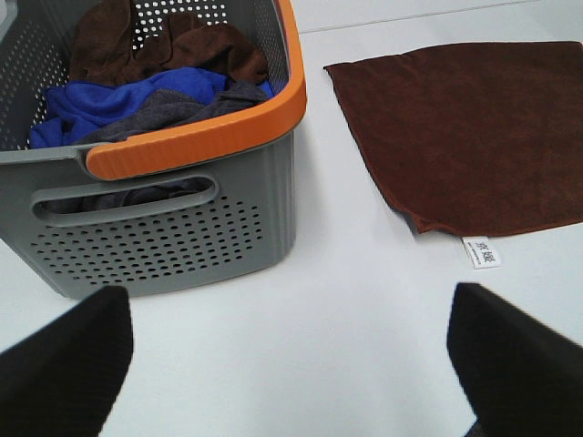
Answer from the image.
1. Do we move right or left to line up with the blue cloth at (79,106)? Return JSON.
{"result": "left"}
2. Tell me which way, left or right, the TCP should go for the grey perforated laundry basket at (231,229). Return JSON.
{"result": "left"}
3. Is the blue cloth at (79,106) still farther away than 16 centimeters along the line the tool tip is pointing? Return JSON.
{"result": true}
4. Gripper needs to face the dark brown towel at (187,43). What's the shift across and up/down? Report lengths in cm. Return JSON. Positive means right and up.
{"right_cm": -10.8, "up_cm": 5.6}
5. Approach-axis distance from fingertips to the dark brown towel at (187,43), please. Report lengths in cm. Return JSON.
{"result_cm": 43.2}
